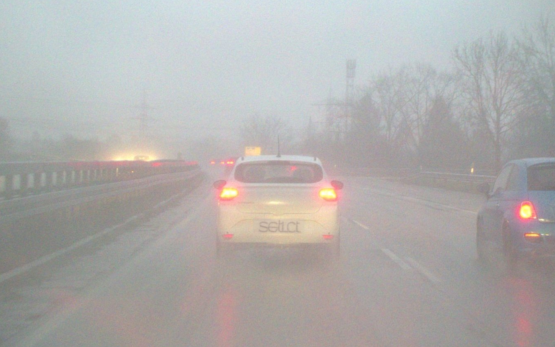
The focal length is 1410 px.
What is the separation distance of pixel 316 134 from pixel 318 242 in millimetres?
1389

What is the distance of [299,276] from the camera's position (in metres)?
18.1

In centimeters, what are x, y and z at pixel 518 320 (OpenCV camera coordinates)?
(298, 181, 1737)

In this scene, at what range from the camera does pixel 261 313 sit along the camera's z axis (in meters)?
18.1

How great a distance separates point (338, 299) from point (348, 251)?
627mm

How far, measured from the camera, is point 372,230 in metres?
18.1

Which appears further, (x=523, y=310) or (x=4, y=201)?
(x=4, y=201)

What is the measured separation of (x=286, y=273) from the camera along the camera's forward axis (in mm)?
18160

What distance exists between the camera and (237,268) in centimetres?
1814

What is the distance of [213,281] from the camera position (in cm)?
1812

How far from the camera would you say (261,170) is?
18196mm

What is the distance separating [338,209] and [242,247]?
52.3 inches

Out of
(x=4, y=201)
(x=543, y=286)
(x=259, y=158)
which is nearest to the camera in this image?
(x=543, y=286)

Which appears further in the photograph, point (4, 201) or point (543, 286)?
point (4, 201)

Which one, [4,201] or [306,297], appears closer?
[306,297]

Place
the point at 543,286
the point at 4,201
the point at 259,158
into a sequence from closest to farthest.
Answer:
the point at 543,286 → the point at 259,158 → the point at 4,201

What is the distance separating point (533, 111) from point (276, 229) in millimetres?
3585

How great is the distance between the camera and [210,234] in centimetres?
1822

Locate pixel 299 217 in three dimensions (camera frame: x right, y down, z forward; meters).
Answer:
(0.29, 0.57, 18.13)

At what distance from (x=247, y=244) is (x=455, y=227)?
8.92ft

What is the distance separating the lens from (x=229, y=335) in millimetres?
18026

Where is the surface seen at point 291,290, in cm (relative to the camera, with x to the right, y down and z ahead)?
(18, 149, 1806)

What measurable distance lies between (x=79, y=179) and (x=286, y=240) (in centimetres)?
1125
